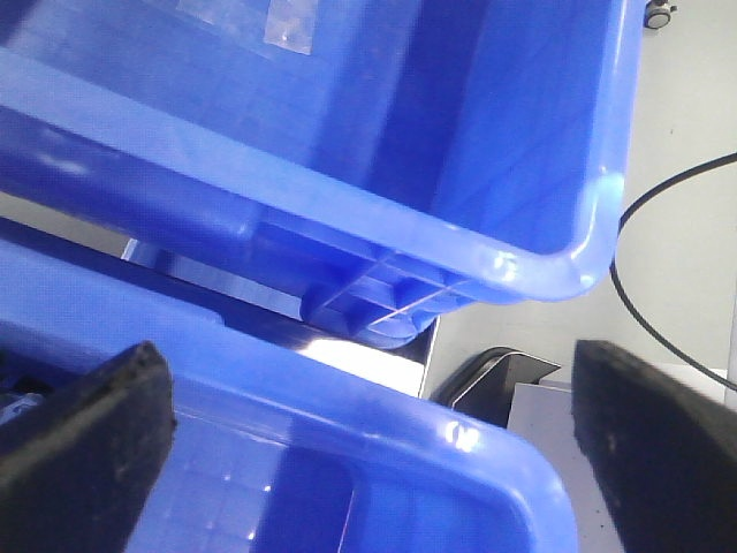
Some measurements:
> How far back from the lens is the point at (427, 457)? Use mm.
Roughly 149 millimeters.
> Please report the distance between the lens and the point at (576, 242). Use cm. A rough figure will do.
18 centimeters.
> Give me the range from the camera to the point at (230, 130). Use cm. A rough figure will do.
Approximately 34 centimeters.
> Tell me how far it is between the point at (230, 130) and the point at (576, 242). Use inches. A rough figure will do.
I'd say 9 inches.
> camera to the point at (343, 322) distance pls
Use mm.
Somewhere near 298 millimeters.
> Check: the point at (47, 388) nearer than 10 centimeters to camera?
no
